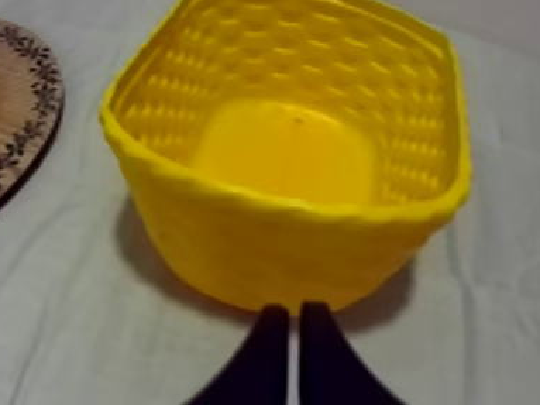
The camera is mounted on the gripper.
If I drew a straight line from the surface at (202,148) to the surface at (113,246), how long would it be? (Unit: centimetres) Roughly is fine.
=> 10 cm
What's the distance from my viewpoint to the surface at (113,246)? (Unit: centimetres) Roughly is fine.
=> 32 cm
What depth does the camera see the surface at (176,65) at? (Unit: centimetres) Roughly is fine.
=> 34 cm
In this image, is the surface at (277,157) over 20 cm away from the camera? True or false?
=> true
